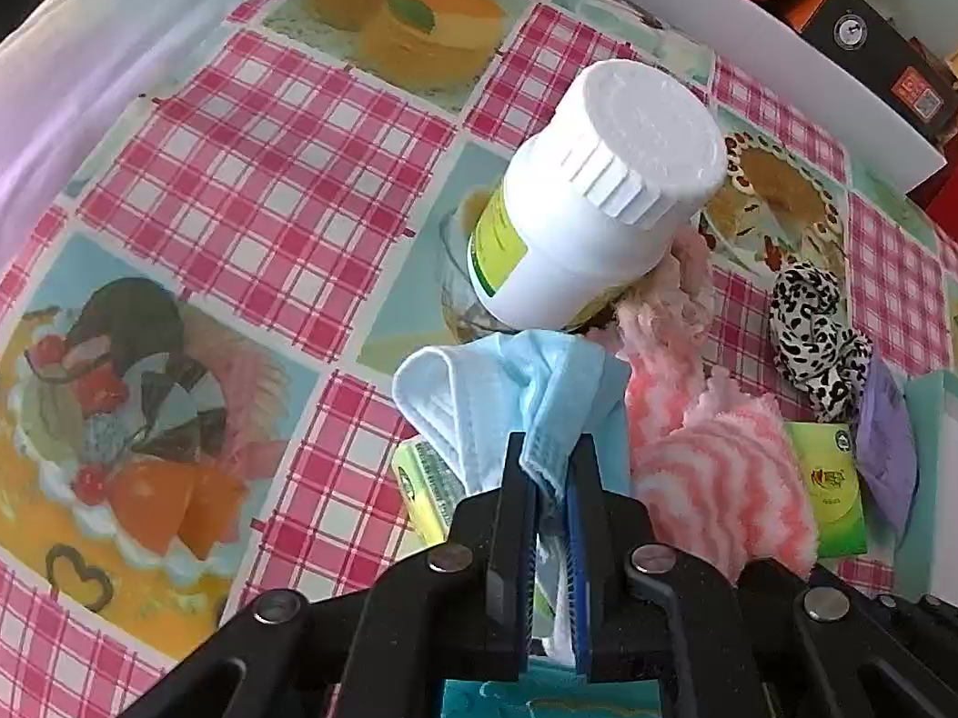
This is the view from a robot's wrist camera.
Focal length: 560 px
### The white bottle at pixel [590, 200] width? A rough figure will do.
2 inches.

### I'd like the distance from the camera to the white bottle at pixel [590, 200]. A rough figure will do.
6 inches.

